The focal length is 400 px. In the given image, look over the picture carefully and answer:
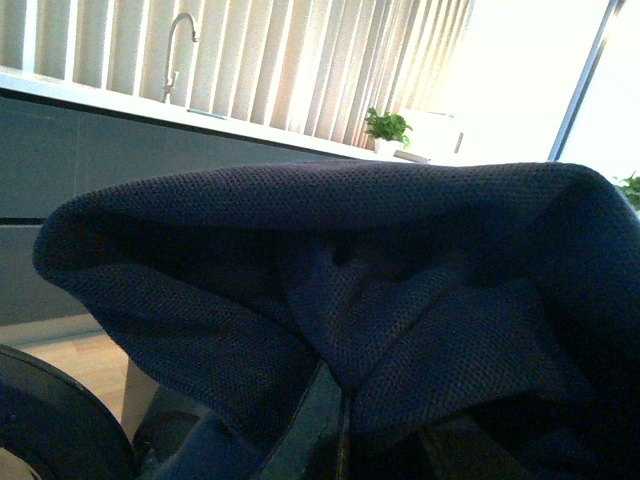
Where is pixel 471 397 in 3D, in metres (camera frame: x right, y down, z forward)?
(0.024, 0.024, 0.063)

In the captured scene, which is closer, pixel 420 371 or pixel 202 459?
pixel 420 371

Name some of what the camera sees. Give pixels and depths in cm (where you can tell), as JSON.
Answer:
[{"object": "knit clothes", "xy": [330, 280], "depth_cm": 7.8}, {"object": "plant", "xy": [388, 127]}, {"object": "tap", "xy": [168, 62]}]

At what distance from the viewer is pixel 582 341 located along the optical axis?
0.074m

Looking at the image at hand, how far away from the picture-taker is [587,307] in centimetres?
7.1

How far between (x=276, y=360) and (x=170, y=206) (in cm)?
3.9

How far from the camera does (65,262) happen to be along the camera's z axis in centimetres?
7.5

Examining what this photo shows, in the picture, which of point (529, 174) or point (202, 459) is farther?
point (202, 459)

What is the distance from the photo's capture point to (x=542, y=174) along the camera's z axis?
6.3 cm

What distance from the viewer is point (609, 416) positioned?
0.241 ft

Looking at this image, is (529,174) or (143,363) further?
(143,363)

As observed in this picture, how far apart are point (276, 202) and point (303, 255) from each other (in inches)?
0.76

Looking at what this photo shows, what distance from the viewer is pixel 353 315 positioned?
0.078 m

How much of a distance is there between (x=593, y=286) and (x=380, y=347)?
38mm

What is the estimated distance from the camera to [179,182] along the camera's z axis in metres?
0.070

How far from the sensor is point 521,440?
7.9cm

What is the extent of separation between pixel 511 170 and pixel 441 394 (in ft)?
0.124

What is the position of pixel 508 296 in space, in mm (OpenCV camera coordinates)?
(35, 10, 74)
